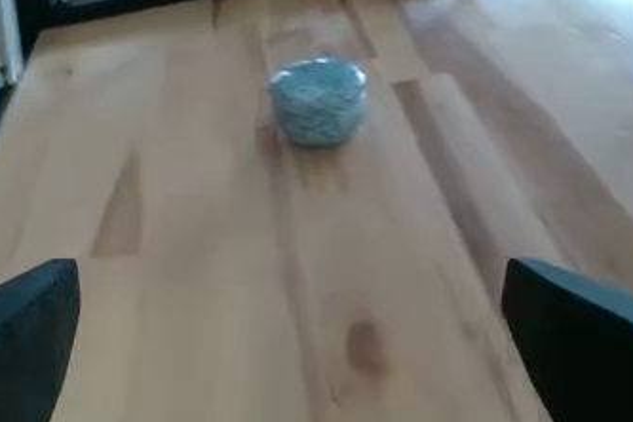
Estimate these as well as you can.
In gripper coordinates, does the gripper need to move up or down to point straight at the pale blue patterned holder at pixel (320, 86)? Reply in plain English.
For pointing at the pale blue patterned holder at pixel (320, 86), the required vertical shift in the tool frame is down.

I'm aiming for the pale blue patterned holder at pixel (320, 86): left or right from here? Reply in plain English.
To bring the tool in line with the pale blue patterned holder, nudge it right.

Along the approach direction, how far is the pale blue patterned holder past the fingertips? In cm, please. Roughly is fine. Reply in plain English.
The forward offset of the pale blue patterned holder from the gripper's fingertips along the gripper's pointing direction is 30 centimetres.

